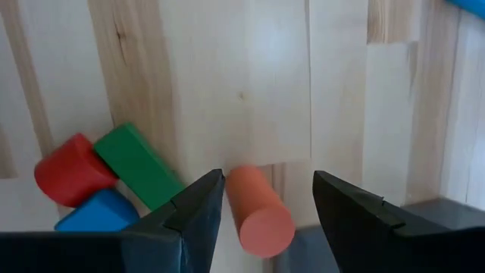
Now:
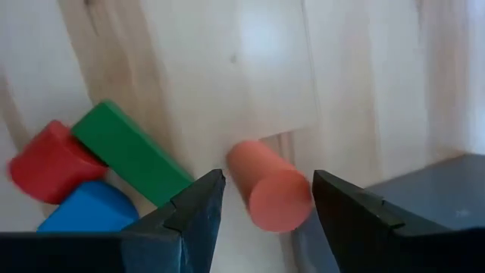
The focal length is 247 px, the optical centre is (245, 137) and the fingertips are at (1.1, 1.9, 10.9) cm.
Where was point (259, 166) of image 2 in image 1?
[253, 193]
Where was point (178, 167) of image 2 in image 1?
[181, 185]
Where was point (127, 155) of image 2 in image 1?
[138, 171]
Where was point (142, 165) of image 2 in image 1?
[149, 181]
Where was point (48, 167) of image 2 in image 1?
[69, 176]
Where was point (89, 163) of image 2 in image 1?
[103, 174]
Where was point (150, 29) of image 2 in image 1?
[171, 63]
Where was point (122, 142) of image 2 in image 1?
[135, 160]
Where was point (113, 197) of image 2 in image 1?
[121, 205]
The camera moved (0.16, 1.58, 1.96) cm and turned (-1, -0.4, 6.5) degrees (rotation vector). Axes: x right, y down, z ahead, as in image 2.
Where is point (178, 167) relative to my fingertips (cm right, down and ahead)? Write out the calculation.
Same point in image 1: (181, 185)
Lens distortion: small
Without the rotation = (181, 185) rotated by (1, 0.4, -6.5) degrees = (189, 187)
Disparity in y = 187 - 167 = 20 px
Pixels from centre = 187 - 137 = 50 px
Depth = (focal length * move down - pixels from centre * move ahead) / disparity = (247 * 1.58 - 50 * 1.96) / 20 = (390.26 - 98) / 20 = 292.26 / 20 = 14.6 cm
Right of the camera = (x - centre x) * depth / focal length = (178 - 245) * 14.6 / 247 = -4.0 cm
Down from the camera = (y - centre y) * depth / focal length = (167 - 137) * 14.6 / 247 = 1.8 cm
From the fingertips = (right, down, depth) - fingertips = (-4.0, 1.8, 14.6) - (1.1, 1.9, 10.9) = (-5.1, -0.1, 3.7) cm
Between the fingers? no
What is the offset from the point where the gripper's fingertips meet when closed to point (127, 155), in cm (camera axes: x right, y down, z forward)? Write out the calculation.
Same point in image 1: (138, 171)
Lens distortion: small
Without the rotation = (138, 171) rotated by (1, 0.4, -6.5) degrees = (145, 178)
Disparity in y = 178 - 155 = 23 px
Pixels from centre = 178 - 137 = 41 px
Depth = (focal length * move down - pixels from centre * move ahead) / disparity = (247 * 1.58 - 41 * 1.96) / 23 = (390.26 - 80.36) / 23 = 309.9 / 23 = 13.5 cm
Right of the camera = (x - centre x) * depth / focal length = (127 - 245) * 13.5 / 247 = -6.4 cm
Down from the camera = (y - centre y) * depth / focal length = (155 - 137) * 13.5 / 247 = 1.0 cm
From the fingertips = (right, down, depth) - fingertips = (-6.4, 1.0, 13.5) - (1.1, 1.9, 10.9) = (-7.5, -0.9, 2.6) cm
Between the fingers? no
